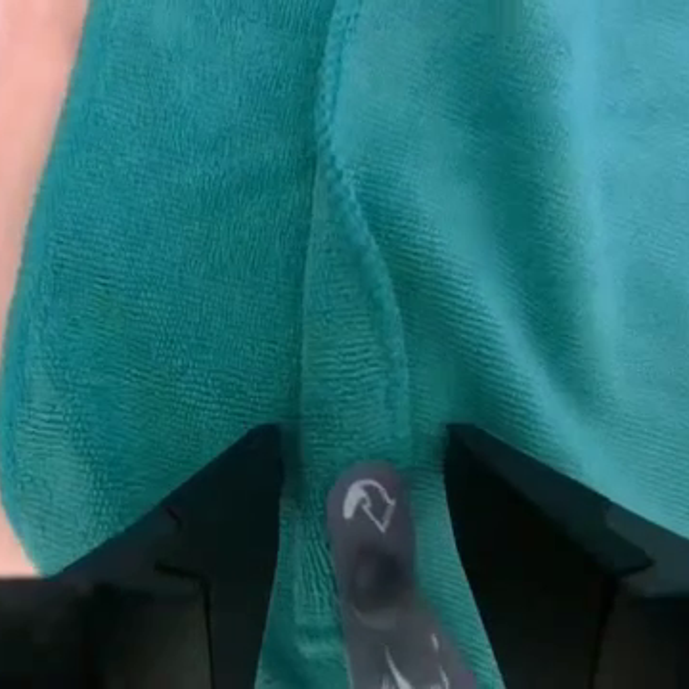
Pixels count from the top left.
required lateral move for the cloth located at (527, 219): Right.
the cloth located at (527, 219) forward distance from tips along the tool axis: 18 millimetres.
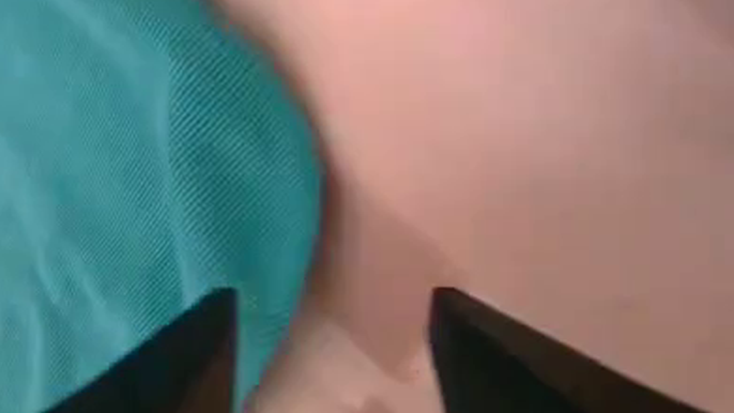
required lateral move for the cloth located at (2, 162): Left.
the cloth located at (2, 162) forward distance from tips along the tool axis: 103 millimetres.
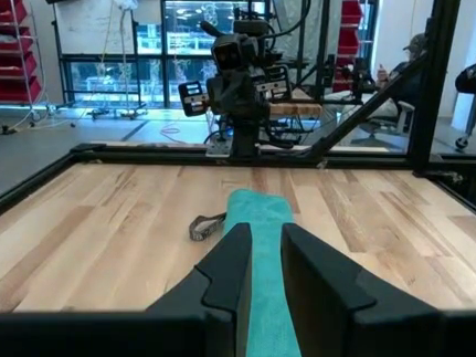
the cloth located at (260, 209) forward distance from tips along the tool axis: 384 millimetres.
